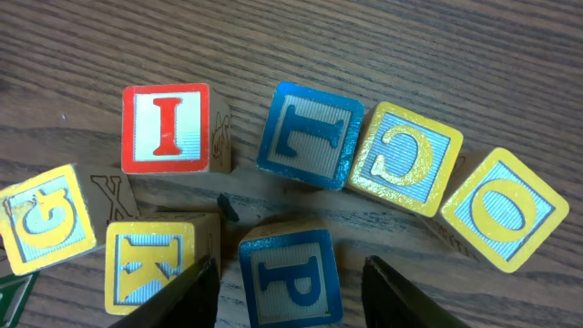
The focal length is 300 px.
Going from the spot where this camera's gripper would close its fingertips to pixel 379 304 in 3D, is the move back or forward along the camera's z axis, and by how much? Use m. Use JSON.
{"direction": "back", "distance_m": 0.017}

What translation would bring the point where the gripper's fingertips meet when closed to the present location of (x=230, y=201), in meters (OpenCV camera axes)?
(-0.025, -0.018, 0.030)

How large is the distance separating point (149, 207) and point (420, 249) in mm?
114

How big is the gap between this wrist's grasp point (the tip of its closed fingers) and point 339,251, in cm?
3.4

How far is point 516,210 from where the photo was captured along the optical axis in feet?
0.295

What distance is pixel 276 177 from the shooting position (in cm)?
12.4

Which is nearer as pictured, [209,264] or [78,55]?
[209,264]

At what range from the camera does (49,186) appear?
0.097 m

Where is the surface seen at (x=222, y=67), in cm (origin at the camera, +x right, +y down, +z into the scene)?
(-2.9, -4.1, 12.8)

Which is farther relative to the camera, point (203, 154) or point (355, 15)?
point (355, 15)

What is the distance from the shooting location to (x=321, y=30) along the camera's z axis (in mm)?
128

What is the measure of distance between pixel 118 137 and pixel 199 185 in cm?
4.2

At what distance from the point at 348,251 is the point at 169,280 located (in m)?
0.068

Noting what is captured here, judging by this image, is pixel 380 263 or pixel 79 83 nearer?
pixel 380 263

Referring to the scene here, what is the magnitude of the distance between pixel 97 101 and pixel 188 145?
0.216ft

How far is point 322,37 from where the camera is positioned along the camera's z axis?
12.7 cm

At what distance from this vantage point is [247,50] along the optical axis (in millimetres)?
128

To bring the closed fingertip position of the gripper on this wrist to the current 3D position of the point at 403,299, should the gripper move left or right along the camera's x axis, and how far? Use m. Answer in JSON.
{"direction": "right", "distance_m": 0.025}

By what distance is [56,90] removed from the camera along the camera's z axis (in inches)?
5.16

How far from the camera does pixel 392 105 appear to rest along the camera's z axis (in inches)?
3.68

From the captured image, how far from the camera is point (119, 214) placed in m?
0.112

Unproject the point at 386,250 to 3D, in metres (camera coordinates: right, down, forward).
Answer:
(0.040, 0.036, 0.121)

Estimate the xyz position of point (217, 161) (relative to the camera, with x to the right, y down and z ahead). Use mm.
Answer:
(-25, 0, 105)

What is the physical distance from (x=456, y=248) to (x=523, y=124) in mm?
60

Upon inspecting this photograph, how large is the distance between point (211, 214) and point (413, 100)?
0.313 ft
